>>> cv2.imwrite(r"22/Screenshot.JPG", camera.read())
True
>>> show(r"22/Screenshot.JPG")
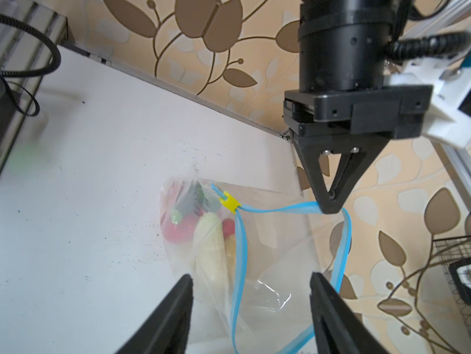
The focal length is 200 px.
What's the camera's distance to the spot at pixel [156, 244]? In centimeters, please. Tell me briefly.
39.1 cm or so.
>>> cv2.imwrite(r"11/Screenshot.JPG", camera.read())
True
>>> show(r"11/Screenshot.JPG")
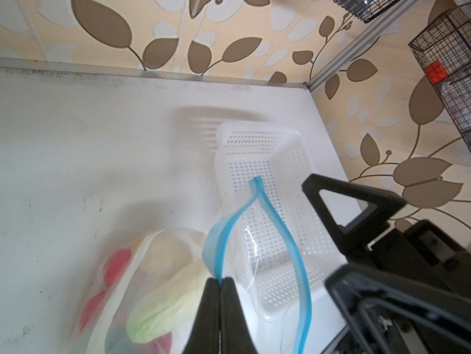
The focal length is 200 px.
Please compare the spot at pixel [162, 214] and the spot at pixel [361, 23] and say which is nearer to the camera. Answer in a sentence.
The spot at pixel [162, 214] is closest.
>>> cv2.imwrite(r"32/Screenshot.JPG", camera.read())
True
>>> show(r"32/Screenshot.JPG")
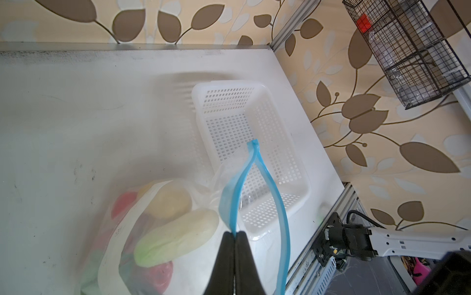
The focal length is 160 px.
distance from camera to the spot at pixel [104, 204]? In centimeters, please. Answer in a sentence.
I'd say 31.2 cm.
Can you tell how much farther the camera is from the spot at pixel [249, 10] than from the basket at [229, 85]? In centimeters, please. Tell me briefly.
13.7 cm more distance.
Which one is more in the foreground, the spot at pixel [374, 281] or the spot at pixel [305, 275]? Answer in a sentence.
The spot at pixel [305, 275] is the nearer one.
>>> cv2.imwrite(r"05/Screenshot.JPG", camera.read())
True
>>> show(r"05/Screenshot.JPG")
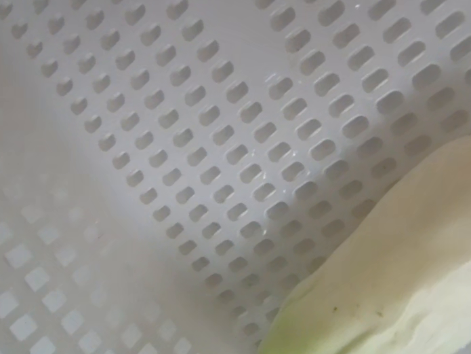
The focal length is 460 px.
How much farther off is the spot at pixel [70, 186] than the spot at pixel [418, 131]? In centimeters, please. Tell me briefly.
Around 4.9 cm, I think.
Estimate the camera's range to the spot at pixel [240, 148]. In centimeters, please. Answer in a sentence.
Its depth is about 19.4 cm.
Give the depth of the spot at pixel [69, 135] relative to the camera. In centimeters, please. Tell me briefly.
Estimated at 21.7 cm.
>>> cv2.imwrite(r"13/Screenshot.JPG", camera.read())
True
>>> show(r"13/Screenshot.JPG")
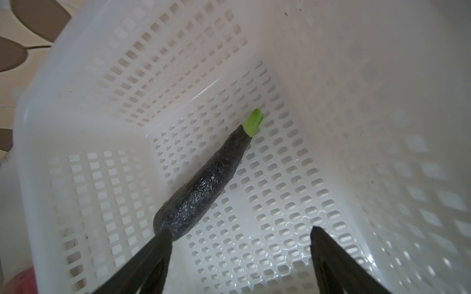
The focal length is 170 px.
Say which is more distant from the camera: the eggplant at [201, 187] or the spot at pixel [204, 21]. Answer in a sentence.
I'd go with the eggplant at [201, 187].
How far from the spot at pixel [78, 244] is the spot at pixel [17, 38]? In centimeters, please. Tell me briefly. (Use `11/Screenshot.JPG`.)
Best guess: 35.8 cm.
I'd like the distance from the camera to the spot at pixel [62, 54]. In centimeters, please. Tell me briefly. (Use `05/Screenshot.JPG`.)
Estimated at 20.7 cm.
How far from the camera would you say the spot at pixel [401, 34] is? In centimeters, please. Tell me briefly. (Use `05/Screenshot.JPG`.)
15.7 cm or so.
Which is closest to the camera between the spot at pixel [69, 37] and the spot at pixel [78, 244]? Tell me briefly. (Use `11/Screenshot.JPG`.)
The spot at pixel [78, 244], by the look of it.
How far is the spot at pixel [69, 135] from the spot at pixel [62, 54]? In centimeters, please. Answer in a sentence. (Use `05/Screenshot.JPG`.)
That's roughly 3.3 cm.
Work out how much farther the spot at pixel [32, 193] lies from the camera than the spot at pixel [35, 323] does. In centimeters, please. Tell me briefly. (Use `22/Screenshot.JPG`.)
Around 4.4 cm, I think.
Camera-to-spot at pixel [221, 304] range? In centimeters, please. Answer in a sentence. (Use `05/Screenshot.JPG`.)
I'd say 22.3 cm.
